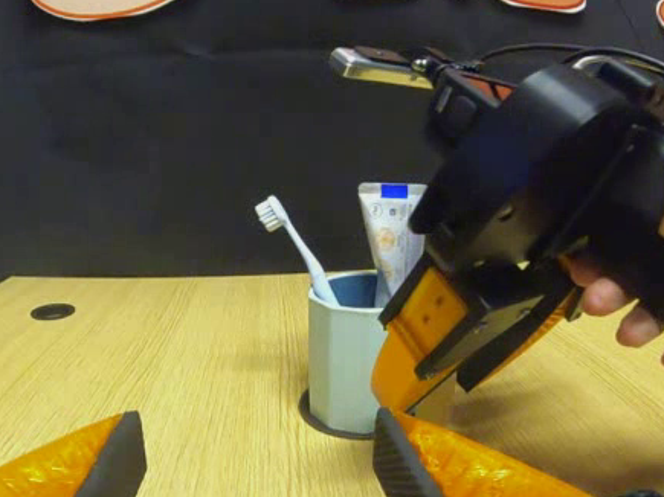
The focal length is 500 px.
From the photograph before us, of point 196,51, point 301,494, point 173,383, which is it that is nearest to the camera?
point 301,494

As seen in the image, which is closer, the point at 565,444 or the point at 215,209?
the point at 565,444

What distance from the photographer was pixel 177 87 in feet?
1.856

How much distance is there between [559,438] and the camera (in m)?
0.308

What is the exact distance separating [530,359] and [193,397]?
1.019 ft

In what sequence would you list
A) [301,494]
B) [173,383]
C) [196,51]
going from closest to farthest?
1. [301,494]
2. [173,383]
3. [196,51]

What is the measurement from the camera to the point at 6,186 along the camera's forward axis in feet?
1.884

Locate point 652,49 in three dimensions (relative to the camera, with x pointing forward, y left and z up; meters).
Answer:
(0.617, -0.549, 0.347)

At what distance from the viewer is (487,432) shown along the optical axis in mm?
326

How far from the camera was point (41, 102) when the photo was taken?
0.542 m

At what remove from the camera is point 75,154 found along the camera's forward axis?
579 millimetres

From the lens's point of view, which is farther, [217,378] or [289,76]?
[289,76]

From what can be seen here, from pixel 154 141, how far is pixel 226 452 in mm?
455

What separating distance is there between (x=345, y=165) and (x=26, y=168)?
44.5cm

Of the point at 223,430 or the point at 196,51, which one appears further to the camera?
the point at 196,51

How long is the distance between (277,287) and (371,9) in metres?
0.436

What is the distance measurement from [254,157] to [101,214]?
0.761 ft

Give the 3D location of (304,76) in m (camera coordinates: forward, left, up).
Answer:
(0.583, 0.030, 0.246)

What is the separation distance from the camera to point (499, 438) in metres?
0.318

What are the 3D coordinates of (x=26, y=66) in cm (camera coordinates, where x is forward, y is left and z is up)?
(51.8, 40.4, 27.5)

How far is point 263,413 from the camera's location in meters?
0.366

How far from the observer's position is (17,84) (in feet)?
1.720

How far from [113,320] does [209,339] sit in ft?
0.431
